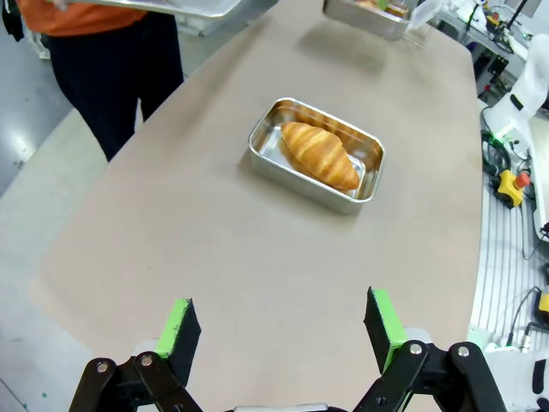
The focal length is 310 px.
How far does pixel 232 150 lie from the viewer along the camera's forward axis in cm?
45.3

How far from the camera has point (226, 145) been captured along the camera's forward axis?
455 mm

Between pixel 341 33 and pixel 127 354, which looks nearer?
pixel 127 354

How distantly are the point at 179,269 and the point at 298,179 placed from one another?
0.637 ft

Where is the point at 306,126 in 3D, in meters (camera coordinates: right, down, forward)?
(0.039, -0.145, 0.455)

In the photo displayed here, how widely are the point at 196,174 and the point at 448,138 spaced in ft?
1.665

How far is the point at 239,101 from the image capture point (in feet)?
1.636

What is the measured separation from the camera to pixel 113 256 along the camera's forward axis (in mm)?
354

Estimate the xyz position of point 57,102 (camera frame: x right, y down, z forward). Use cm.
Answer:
(-131.4, -70.1, 139.0)

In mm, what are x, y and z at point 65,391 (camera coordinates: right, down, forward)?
(-848, 668, 878)

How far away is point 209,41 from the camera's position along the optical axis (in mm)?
1827

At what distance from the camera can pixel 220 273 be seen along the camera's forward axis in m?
0.374

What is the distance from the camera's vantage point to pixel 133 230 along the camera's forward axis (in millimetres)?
373

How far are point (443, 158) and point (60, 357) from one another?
4.661 ft

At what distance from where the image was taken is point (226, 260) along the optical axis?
1.253 ft

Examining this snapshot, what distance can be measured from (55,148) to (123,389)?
5.519 feet

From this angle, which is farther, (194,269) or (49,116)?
(49,116)

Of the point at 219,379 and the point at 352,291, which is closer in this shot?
the point at 219,379

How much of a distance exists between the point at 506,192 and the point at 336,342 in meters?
0.675

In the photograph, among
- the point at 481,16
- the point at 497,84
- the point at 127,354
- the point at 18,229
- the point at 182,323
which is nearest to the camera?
the point at 182,323

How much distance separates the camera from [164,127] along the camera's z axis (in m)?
0.449

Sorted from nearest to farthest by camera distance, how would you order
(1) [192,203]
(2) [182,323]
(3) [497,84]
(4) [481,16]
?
(2) [182,323] < (1) [192,203] < (4) [481,16] < (3) [497,84]

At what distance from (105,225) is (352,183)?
1.154 ft
